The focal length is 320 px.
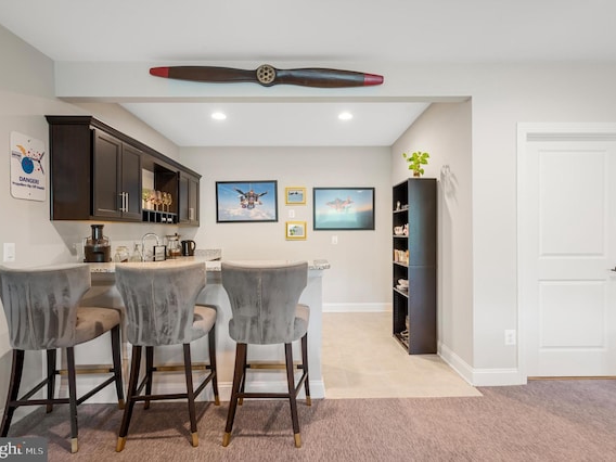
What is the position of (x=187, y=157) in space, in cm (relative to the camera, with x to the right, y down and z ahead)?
(-184, -112, 497)

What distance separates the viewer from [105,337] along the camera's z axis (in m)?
2.35

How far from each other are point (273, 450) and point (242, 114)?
313 centimetres

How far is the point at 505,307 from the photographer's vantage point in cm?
246

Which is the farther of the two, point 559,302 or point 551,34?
point 559,302

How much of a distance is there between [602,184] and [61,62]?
14.2 ft

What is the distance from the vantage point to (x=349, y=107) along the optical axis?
10.9 feet

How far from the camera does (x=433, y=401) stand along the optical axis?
2.26 meters

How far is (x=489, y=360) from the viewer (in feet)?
8.09

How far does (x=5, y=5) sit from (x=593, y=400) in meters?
4.51

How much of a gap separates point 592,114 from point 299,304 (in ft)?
8.92

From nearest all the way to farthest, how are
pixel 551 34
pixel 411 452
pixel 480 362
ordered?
pixel 411 452 → pixel 551 34 → pixel 480 362

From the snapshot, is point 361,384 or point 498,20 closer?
point 498,20

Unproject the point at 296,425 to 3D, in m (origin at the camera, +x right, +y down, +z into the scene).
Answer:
(-0.06, 1.10, 1.82)

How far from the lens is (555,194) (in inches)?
98.7

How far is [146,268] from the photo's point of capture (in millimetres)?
1767

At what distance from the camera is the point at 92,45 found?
7.55ft

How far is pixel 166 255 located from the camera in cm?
411

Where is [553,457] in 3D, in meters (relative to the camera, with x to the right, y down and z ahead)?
(1.32, 1.21, 1.67)

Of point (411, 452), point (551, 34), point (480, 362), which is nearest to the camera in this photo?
point (411, 452)

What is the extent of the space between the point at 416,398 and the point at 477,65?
102 inches

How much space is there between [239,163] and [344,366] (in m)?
3.31

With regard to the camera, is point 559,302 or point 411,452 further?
point 559,302
